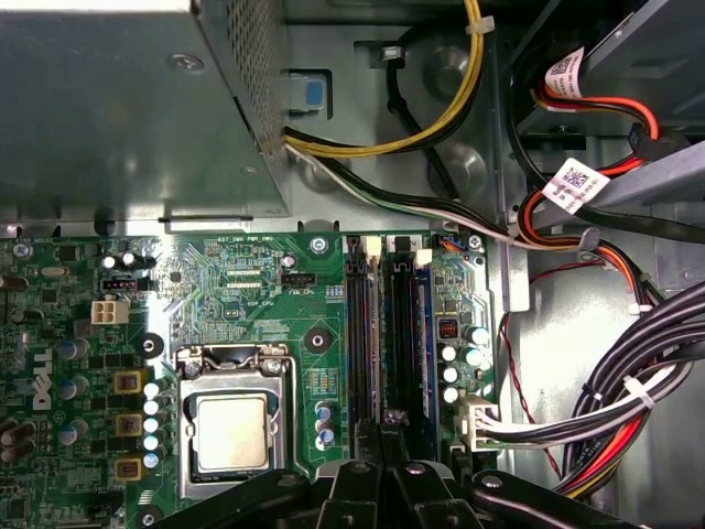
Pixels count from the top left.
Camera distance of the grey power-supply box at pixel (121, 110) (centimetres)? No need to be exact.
Roughly 9 centimetres.
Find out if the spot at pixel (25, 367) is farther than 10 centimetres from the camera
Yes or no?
yes
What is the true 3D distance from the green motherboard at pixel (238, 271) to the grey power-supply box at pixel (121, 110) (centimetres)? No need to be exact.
Best guess: 11 centimetres.
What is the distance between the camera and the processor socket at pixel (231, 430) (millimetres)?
188 millimetres.
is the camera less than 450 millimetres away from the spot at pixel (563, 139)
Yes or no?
yes
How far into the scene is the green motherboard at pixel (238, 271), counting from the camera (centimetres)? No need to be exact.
20 centimetres or so.
